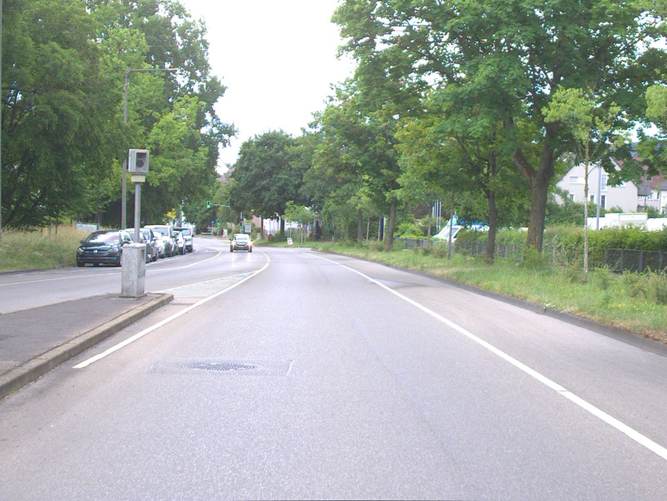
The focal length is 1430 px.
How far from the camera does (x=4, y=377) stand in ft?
42.1

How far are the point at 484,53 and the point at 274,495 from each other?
120ft

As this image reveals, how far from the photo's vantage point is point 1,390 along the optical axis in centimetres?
1180

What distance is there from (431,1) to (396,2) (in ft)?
16.0

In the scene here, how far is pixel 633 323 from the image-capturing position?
20508 millimetres

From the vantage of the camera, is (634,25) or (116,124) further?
(116,124)

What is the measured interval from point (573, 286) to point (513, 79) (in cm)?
923

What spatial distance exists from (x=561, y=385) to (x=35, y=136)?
182ft

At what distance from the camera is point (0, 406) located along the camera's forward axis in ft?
37.9

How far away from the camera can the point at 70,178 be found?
232 ft

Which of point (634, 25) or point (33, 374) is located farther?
point (634, 25)

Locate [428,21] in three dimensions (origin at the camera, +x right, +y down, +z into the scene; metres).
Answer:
(2.88, -6.92, 43.42)

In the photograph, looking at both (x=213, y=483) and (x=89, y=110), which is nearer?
(x=213, y=483)

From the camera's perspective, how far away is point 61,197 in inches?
2758

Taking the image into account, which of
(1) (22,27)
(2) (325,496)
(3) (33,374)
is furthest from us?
(1) (22,27)

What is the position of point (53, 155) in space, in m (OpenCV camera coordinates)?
(-12.82, -4.32, 65.55)

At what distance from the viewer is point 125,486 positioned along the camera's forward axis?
27.2 ft

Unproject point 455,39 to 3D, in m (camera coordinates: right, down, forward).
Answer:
(3.68, -6.30, 42.87)

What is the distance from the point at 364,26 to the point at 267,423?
108 feet

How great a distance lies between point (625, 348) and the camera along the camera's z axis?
18.6 m

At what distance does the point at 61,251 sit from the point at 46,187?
13.7 meters

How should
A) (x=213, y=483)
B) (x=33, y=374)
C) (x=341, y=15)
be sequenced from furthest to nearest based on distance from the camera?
(x=341, y=15)
(x=33, y=374)
(x=213, y=483)

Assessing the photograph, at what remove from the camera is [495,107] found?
3856cm
